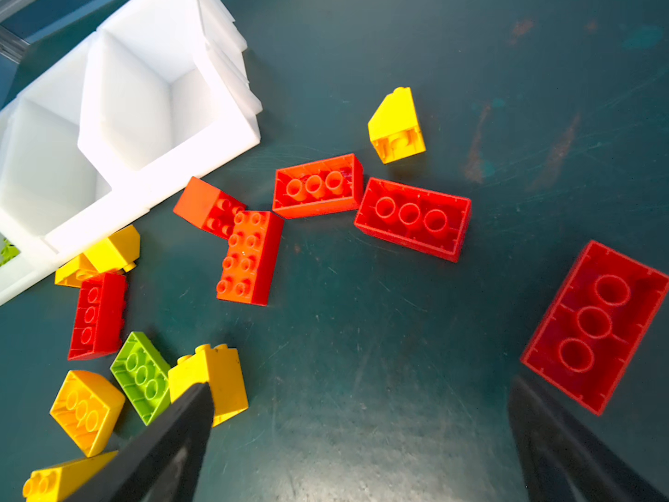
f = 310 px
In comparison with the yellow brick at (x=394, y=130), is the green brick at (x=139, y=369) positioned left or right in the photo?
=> left
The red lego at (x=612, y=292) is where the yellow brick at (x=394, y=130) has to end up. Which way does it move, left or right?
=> right
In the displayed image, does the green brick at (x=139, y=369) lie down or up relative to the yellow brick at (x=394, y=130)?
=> down
